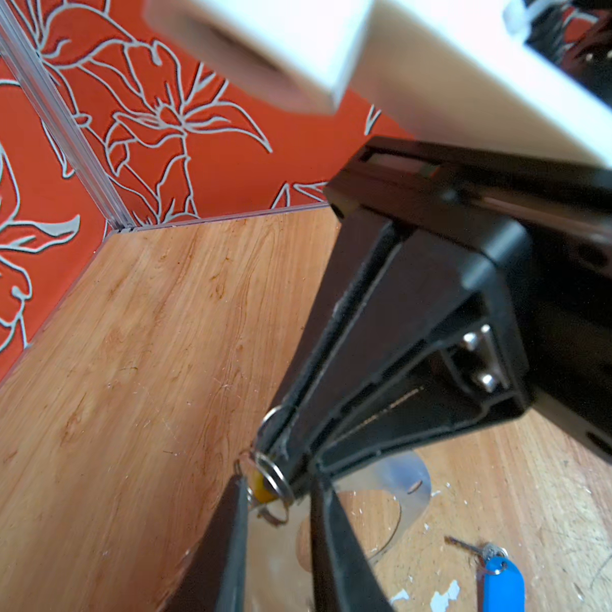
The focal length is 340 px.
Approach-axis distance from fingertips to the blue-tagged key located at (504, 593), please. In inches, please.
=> 2.0
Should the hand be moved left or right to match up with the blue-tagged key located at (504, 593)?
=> right
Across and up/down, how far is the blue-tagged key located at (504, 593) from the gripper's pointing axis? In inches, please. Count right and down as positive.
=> (5.8, 6.7)
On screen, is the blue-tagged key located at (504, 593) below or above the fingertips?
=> below
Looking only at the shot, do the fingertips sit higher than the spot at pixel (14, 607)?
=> yes
